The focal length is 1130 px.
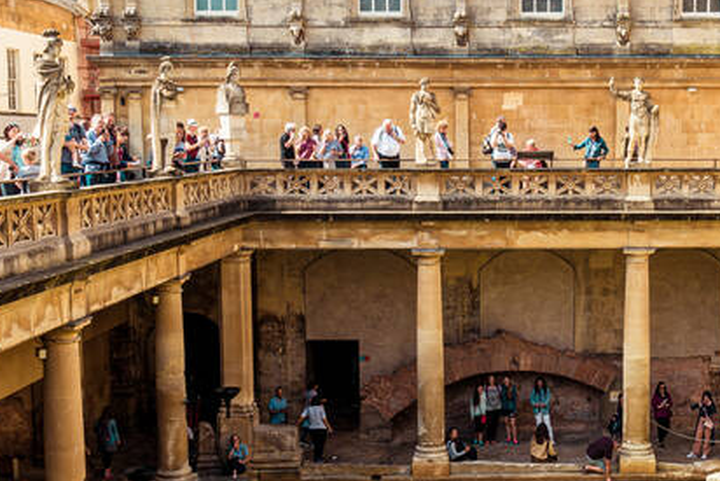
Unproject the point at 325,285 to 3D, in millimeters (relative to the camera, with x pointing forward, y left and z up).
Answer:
(28851, 793, -1137)

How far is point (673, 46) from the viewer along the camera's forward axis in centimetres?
2838

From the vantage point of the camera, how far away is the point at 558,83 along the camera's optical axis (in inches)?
1130

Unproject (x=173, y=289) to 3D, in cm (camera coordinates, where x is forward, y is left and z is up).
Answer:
(1977, 305, -82)

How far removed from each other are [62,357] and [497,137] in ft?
38.5

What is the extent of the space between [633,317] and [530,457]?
4.06m

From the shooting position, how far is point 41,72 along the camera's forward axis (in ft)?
48.9

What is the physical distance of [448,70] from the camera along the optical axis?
28.9 m

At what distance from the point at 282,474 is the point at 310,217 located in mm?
5388

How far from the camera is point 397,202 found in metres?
23.8

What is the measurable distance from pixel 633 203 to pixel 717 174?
1.88m

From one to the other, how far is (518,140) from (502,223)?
607 cm

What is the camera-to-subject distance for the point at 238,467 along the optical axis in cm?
2197

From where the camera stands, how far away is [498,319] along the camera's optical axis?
1130 inches

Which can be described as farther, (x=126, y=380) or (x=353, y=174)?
(x=126, y=380)

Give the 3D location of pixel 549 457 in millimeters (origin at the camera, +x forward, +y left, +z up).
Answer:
(24567, -4158, -4769)

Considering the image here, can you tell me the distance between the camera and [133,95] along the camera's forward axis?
97.6 ft

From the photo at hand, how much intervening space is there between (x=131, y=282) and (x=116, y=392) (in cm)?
1241

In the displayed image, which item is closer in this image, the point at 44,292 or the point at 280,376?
the point at 44,292

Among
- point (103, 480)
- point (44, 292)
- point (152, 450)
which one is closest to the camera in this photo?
point (44, 292)

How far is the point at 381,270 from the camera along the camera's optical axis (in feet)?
93.9

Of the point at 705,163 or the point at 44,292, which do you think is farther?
the point at 705,163

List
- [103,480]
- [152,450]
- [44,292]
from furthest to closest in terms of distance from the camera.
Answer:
1. [152,450]
2. [103,480]
3. [44,292]
